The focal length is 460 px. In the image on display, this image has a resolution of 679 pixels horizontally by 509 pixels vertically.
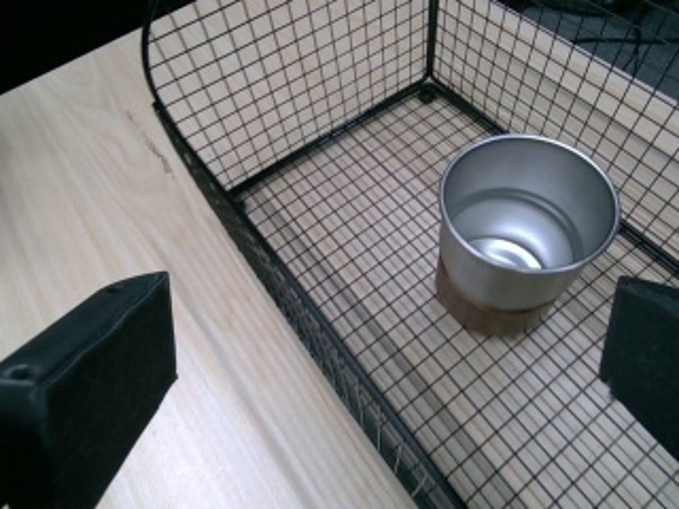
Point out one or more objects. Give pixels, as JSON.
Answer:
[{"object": "black wire mesh basket", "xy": [317, 160]}]

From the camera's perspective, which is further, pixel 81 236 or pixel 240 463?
pixel 81 236

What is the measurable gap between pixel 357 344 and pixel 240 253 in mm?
100

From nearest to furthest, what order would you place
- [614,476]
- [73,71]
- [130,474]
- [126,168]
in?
1. [614,476]
2. [130,474]
3. [126,168]
4. [73,71]

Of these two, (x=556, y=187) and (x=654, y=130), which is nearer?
(x=556, y=187)

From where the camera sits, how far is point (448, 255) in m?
0.222

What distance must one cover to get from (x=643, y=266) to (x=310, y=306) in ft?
0.733

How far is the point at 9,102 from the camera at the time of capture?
42.9 cm

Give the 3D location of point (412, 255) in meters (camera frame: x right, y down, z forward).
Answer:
(0.048, 0.001, 0.301)

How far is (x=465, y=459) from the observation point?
235mm

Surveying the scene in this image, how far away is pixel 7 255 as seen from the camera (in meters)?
0.338

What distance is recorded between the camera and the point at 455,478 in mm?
233

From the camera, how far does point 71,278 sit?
32.2 centimetres

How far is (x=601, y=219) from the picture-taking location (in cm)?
21.2

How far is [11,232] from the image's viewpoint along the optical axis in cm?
34.9

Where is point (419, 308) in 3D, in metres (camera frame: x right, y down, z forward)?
(0.048, 0.033, 0.281)

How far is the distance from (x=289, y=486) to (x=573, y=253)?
0.631 ft

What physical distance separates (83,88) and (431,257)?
1.189 feet
